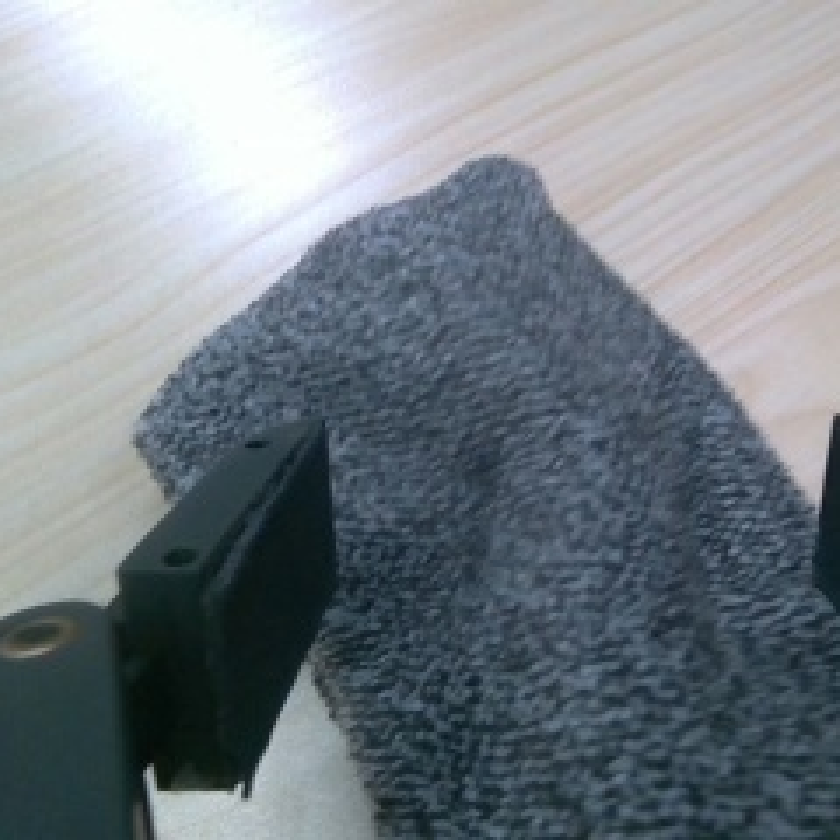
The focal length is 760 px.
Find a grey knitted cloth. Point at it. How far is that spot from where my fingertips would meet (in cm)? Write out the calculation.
Where the fingertips would meet: pixel (569, 470), depth ≈ 11.4 cm
Grey knitted cloth: pixel (600, 677), depth ≈ 9.3 cm
Forward = object depth - fingertip depth = 9.3 - 11.4 = -2.1 cm
Right of the fingertips ≈ 0.2 cm
Down from the fingertips ≈ 2.4 cm
Straight-line distance = √(forward² + right² + down²) = √((-2.1)² + 0.2² + 2.4²) = 3.2 cm
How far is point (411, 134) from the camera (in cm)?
21.6
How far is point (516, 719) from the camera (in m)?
0.09
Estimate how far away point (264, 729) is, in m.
0.07
